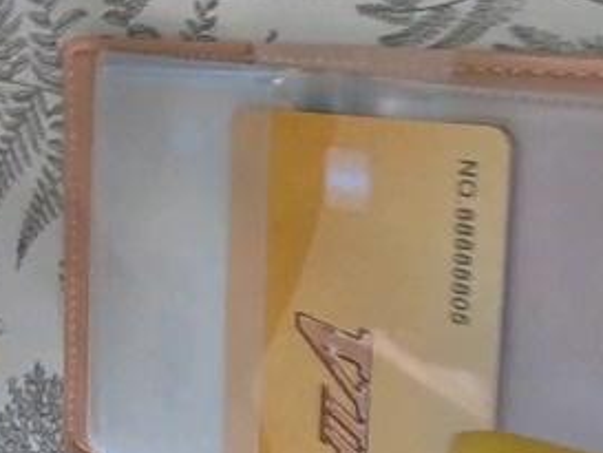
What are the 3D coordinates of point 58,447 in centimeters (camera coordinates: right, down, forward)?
(-6.5, 5.9, 22.8)

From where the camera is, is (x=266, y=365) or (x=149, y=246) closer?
(x=266, y=365)

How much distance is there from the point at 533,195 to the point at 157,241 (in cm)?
8.4

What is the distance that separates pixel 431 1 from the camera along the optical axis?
14.3cm

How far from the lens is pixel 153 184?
0.19m

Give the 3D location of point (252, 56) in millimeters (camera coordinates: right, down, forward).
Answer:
(-10, -34, 169)

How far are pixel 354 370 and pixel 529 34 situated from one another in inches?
2.48

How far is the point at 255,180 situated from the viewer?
0.546ft

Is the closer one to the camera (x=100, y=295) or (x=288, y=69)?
(x=288, y=69)

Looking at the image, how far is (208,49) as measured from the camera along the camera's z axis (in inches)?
6.94

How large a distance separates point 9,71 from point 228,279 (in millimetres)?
98

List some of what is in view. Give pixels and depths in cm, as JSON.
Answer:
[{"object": "credit card", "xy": [372, 306], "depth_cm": 15.2}]

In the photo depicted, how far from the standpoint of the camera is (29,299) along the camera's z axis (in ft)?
0.76

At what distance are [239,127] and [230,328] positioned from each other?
4.0 centimetres

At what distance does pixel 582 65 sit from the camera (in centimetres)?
12.9

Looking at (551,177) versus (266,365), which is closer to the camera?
(551,177)

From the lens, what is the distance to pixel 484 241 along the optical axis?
139mm

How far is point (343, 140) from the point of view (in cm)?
15.2
